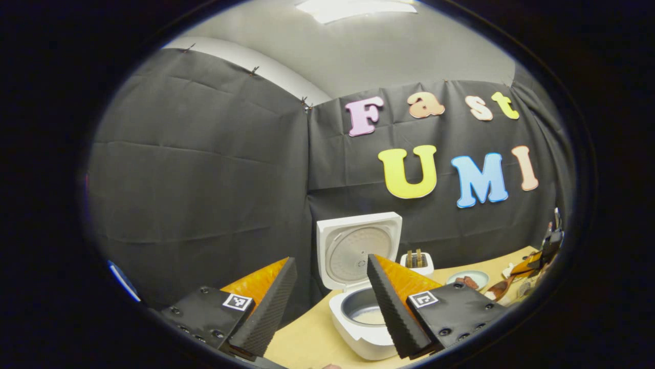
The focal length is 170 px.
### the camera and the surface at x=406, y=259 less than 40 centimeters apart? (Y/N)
N

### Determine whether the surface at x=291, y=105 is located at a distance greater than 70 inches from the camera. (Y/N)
N

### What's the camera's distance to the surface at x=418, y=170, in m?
About 0.834 meters from the camera.

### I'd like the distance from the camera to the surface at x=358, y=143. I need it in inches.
Approximately 42.3 inches.

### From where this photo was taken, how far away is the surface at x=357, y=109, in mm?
It's roughly 1129 millimeters from the lens.

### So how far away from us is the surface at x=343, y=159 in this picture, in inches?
43.8 inches.

